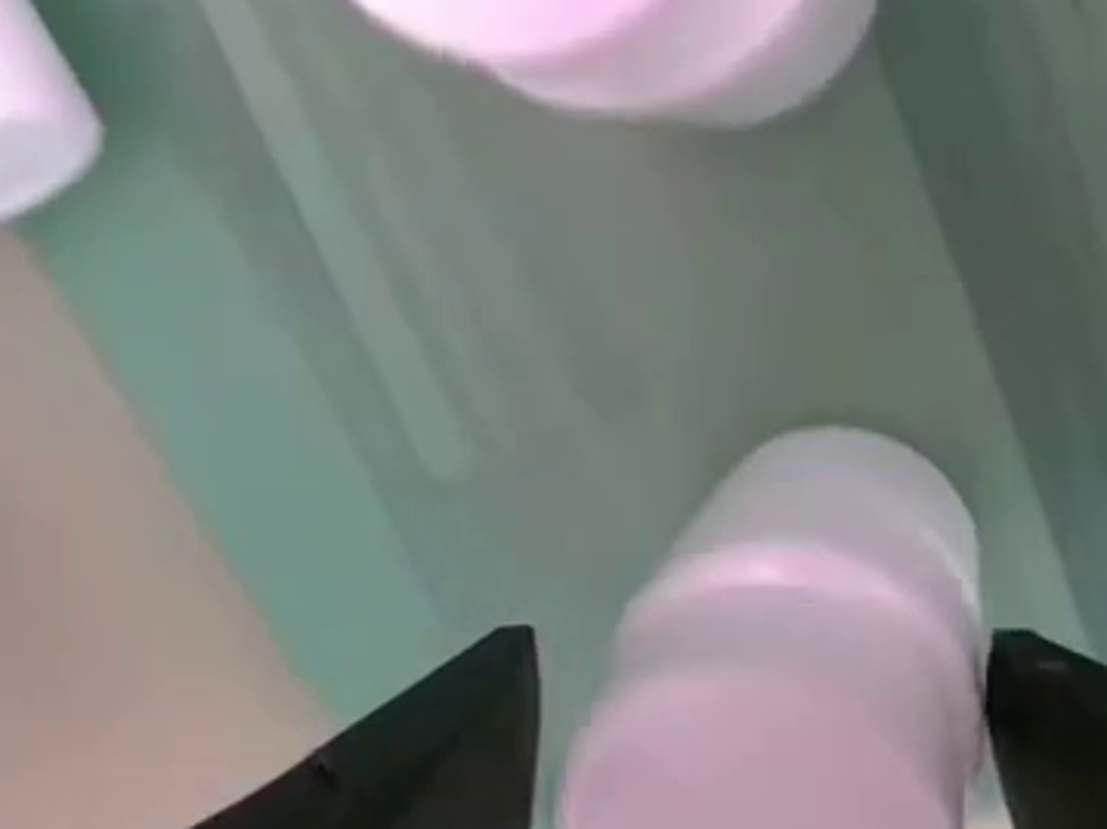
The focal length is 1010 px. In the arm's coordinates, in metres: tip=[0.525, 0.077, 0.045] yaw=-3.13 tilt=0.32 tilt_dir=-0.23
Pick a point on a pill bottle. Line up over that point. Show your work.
Pill bottle: at (777, 722)
Where the gripper would land: (782, 663)
Gap right in the picture: about 0.006 m
Gap up in the picture: about 0.009 m (as if seen from straight overhead; perspective puts the point's pixel below the landing spot)
Picture right, in the arm's axes = (cos(yaw), sin(yaw)) = (cos(-3.13), sin(-3.13)) = (-1.000, -0.012)
Picture up, in the arm's axes = (-sin(yaw), cos(yaw)) = (0.012, -1.000)
Move = gap right * picture right + gap up * picture up = 0.006 * (-1.000, -0.012) + 0.009 * (0.012, -1.000) = (-0.006, -0.009) m
Target = tip + move = (0.525, 0.077) + (-0.006, -0.009) = (0.519, 0.068) m
Distance to move = sqrt((-0.006)^2 + (-0.009)^2) = 0.011 m
Lined up before moving (within 0.02 m)? 0.011 < 0.02, so yes
